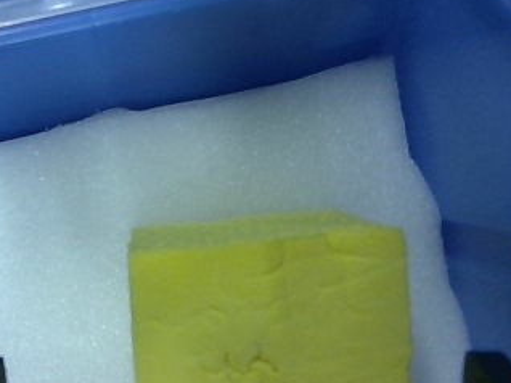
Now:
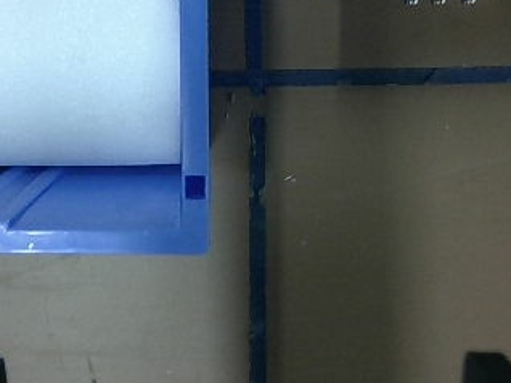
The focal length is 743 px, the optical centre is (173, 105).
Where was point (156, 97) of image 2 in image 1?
out of view
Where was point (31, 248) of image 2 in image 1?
out of view
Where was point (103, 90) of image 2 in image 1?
out of view
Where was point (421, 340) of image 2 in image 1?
out of view
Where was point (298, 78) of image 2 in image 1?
out of view
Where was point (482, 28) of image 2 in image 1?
out of view
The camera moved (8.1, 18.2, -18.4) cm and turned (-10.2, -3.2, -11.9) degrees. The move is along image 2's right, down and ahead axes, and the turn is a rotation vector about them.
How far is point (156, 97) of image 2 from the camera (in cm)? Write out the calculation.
Match in image 1: out of view, so can't triangulate
Depth by eye ≈ 41.9 cm
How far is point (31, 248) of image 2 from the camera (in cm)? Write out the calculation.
Match in image 1: out of view, so can't triangulate
Depth by eye ≈ 30.9 cm
